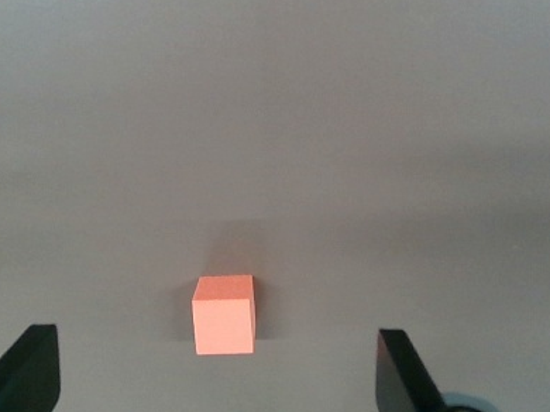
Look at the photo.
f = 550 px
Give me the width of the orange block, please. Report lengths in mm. 63
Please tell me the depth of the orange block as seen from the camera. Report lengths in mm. 568
